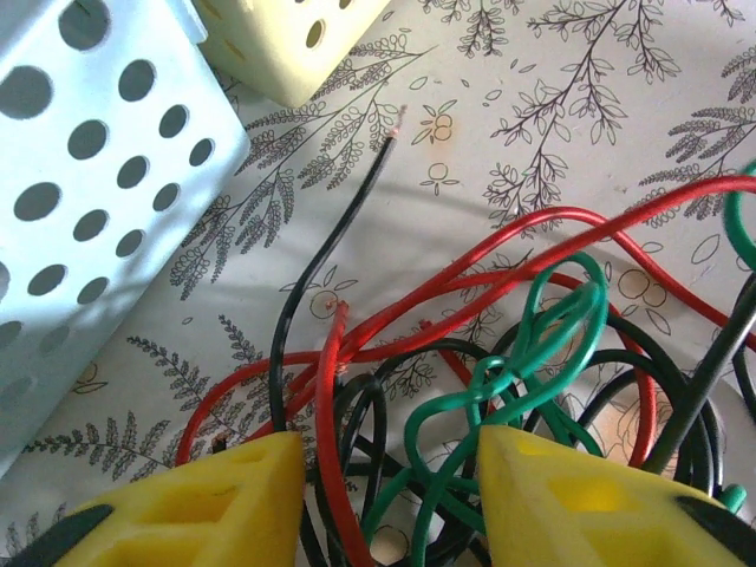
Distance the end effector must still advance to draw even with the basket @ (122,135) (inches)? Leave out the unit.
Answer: 1.1
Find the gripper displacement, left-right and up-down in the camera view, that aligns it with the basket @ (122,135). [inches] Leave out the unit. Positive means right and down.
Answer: (-2.1, -2.3)
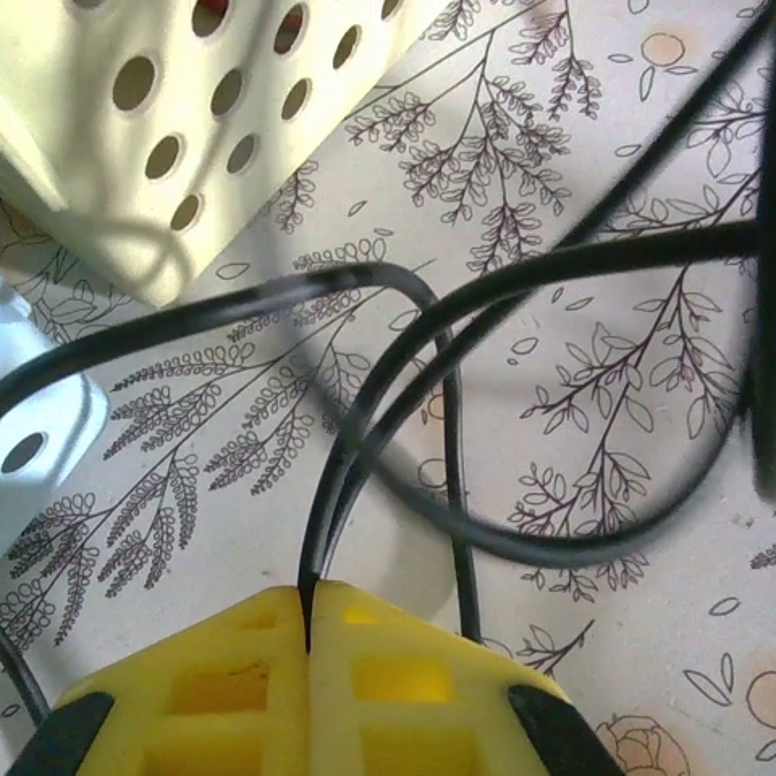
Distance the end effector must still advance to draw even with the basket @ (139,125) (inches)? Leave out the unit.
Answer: 0.8
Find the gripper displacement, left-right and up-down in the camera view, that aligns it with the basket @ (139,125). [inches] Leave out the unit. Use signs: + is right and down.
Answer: (-0.9, -2.6)
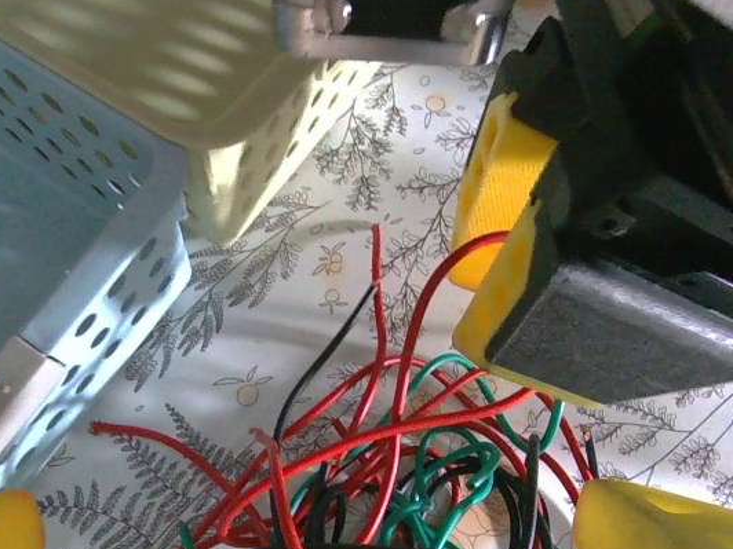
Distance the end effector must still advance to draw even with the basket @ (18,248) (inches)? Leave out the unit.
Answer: 5.5
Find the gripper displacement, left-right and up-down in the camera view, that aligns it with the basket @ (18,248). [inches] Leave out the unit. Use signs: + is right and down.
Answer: (-4.6, -0.1)
